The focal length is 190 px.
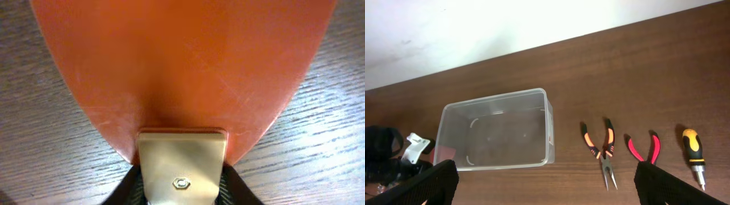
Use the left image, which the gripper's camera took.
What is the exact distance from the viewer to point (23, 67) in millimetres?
75

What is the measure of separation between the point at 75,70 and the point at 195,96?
4.4cm

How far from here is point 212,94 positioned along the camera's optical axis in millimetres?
67

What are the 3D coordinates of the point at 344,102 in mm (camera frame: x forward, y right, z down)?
(82, 72, 0)

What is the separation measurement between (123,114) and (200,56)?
0.036 metres

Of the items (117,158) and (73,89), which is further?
(117,158)

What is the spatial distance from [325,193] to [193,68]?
111 mm

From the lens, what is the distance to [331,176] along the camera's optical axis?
0.332 feet

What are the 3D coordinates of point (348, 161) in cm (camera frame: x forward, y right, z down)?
(9.7, 8.7, 3.1)

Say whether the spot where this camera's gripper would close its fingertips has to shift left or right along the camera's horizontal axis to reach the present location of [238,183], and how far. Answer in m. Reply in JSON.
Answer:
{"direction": "right", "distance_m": 0.021}

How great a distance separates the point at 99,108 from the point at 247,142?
0.061 m

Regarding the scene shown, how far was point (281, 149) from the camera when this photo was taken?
93 millimetres

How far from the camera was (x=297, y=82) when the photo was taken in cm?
7.0

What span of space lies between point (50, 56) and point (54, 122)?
32 mm

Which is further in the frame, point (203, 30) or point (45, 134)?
point (45, 134)

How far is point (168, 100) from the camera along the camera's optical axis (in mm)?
68

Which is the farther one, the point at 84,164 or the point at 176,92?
the point at 84,164

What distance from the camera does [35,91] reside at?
80mm

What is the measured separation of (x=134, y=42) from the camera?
61 mm

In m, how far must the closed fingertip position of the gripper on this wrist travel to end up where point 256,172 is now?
0.041

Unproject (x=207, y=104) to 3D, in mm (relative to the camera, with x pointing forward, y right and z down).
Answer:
(68, 9, 1)

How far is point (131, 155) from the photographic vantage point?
78mm

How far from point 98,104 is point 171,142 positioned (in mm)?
32

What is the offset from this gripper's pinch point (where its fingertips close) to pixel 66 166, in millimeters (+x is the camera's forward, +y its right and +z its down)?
(3, -62, 0)
